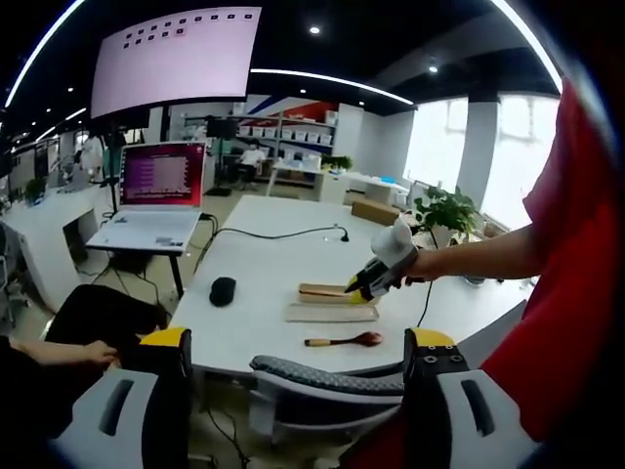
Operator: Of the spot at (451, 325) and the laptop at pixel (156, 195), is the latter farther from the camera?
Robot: yes
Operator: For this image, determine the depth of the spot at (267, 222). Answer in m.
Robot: 0.962 m
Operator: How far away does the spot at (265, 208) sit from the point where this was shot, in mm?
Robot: 1140 mm
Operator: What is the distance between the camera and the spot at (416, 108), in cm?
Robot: 370.0 cm
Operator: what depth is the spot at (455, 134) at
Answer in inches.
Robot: 101.1 in
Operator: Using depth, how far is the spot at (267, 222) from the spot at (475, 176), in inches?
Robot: 118.1 in
